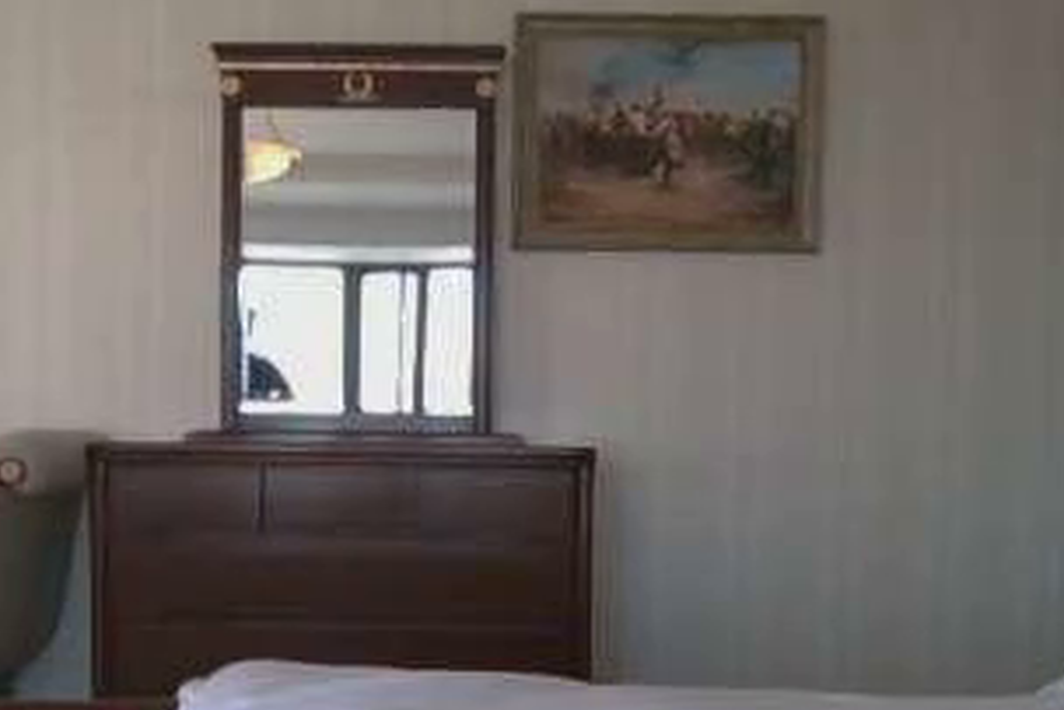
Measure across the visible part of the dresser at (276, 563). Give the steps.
Real size ≈ 113.1 cm
Endpoints: (94, 568), (591, 557)
Size in pixels = sqrt((591 - 94)^2 + (568 - 557)^2) = 497 px
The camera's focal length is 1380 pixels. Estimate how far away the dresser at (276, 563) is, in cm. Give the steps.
Distance = focal length * real size / size in pixels = 1380 * 113.1 / 497 = 314.0 cm
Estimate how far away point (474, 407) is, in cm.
355.3
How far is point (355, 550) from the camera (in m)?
3.129
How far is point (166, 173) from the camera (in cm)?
355.9
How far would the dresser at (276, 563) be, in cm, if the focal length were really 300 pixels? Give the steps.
Distance = focal length * real size / size in pixels = 300 * 113.1 / 497 = 68.3 cm
